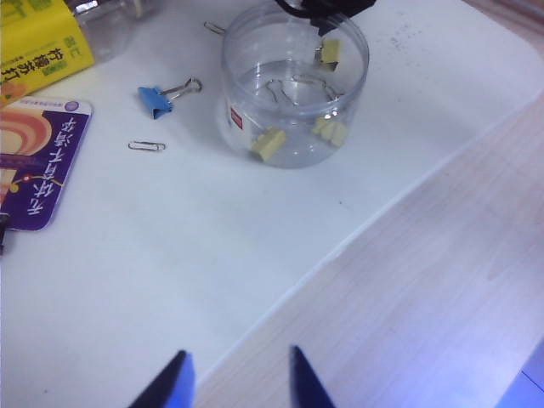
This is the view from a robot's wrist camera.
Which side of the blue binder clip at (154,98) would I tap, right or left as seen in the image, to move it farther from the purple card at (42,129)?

Left.

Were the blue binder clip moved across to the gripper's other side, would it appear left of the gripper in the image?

No.

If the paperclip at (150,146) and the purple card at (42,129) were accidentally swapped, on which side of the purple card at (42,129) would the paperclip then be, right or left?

Left.

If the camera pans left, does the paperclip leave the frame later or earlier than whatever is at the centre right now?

Later.

